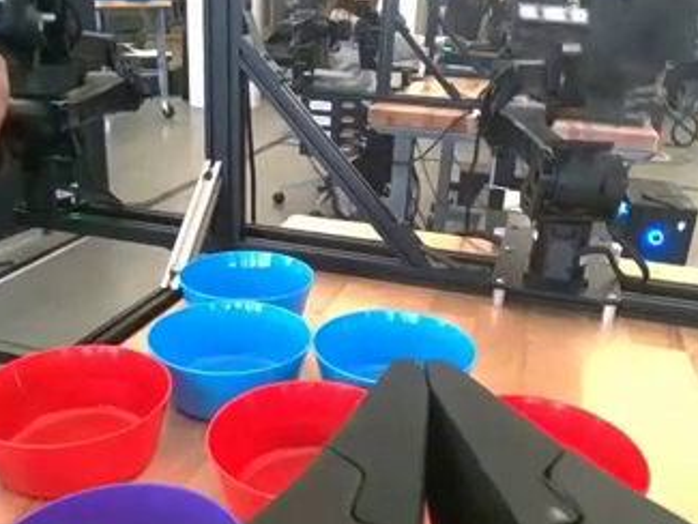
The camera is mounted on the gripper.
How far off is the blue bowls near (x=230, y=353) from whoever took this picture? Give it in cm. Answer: 49.5 cm
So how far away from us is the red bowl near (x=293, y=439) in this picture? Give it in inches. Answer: 15.8 in
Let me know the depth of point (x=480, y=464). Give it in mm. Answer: 75 mm
